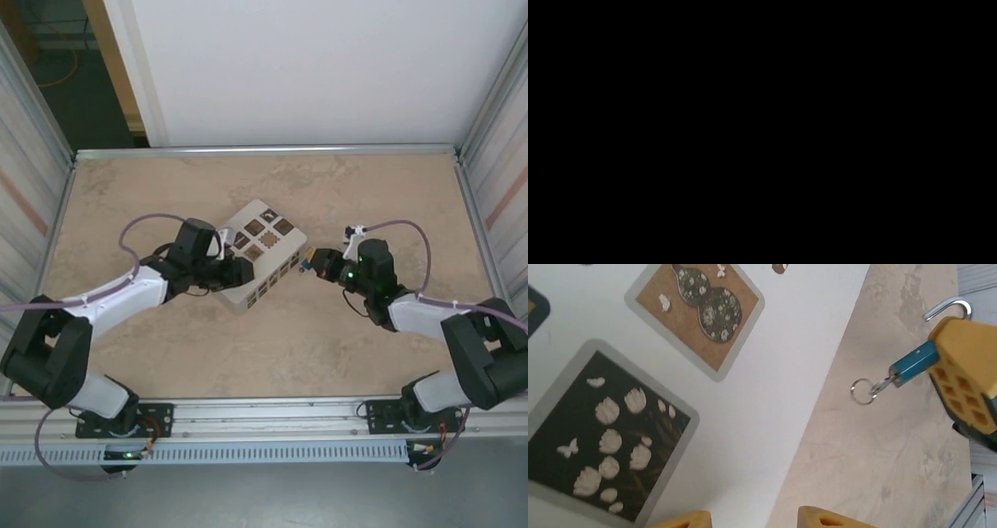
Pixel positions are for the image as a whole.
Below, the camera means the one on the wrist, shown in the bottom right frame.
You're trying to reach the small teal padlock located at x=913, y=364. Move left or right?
Right
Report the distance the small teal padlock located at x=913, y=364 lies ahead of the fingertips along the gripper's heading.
Roughly 9.4 centimeters
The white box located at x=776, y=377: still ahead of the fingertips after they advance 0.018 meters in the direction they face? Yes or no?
Yes
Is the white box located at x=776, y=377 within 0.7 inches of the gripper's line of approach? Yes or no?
No
